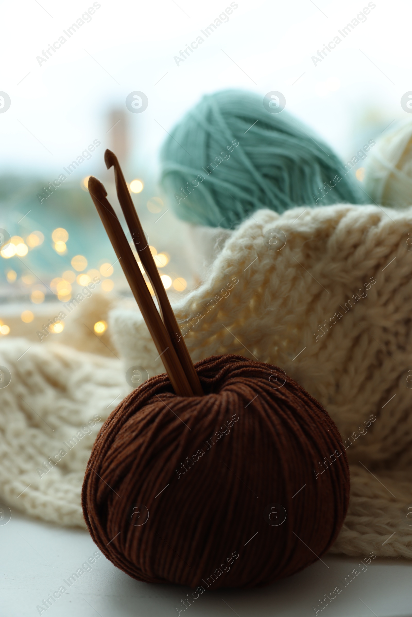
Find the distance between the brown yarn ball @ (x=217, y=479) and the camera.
8.4 in

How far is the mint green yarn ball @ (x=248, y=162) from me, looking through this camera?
14.3 in

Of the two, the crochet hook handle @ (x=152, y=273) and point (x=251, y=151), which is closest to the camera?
The crochet hook handle @ (x=152, y=273)

